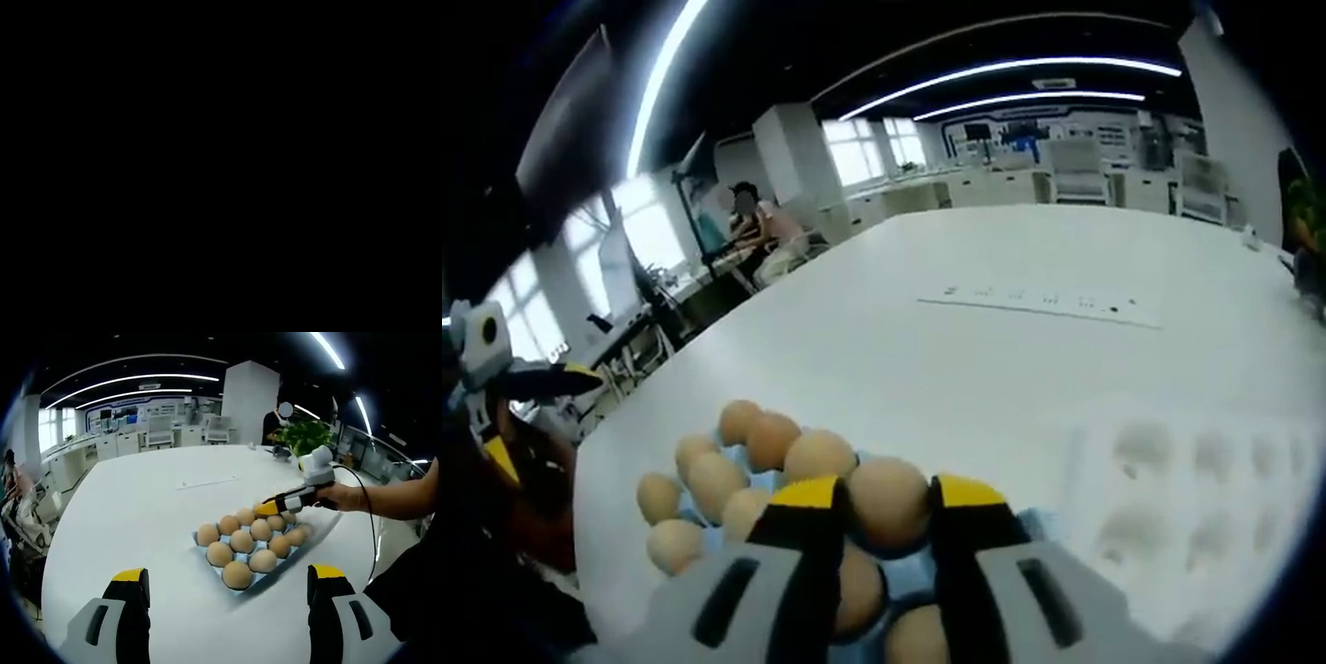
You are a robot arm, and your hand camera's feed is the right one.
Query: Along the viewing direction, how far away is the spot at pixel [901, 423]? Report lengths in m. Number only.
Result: 0.205
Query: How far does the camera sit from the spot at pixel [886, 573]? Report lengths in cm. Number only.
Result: 8.8
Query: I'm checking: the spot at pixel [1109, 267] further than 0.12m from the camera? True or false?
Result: true
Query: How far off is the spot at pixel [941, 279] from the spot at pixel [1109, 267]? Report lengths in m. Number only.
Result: 0.246
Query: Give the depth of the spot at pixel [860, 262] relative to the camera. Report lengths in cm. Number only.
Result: 57.3
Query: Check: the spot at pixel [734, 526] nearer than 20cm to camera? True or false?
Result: true
